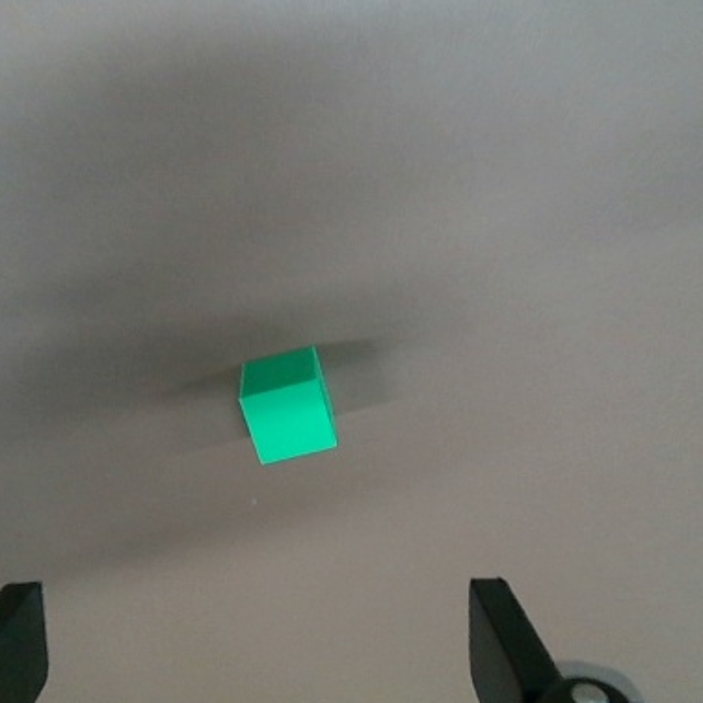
(1) Which direction and how far sideways to align the fingertips with the bright green cube located at <287, 408> (millimetres)?
Solution: 4 right
(2) What is the remaining forward travel for the fingers to reach the bright green cube located at <287, 408> (millimetres)? Number only.
Solution: 146
(3) Tell me whether the bright green cube located at <287, 408> is above or below the gripper axis in the wrist view, and how far. Answer in millimetres.
Solution: 9 up
